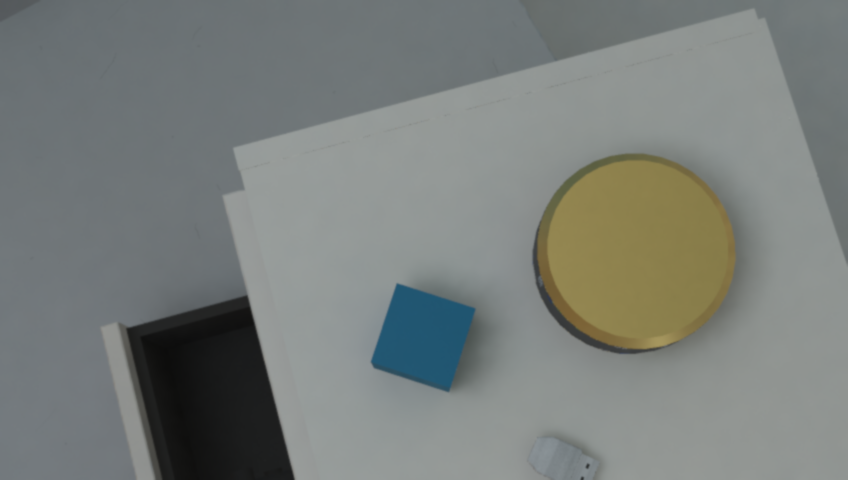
Would you say the can at pixel (633, 253) lies more than 1000 millimeters from where the camera is?
=> No
How far into the scene is point (669, 152), counting from the camera?
=> 614 millimeters
Tell me: point (737, 54) or point (276, 453), which is nearer the camera?
=> Point (737, 54)
I'm trying to figure out if the cube at pixel (422, 337) or point (208, 342) is closer to the camera. Which?
=> The cube at pixel (422, 337)
If you measured from the camera, would point (138, 380) or point (143, 92) be closer?
=> Point (138, 380)
camera to point (167, 118) distance pls
=> 1049 millimeters
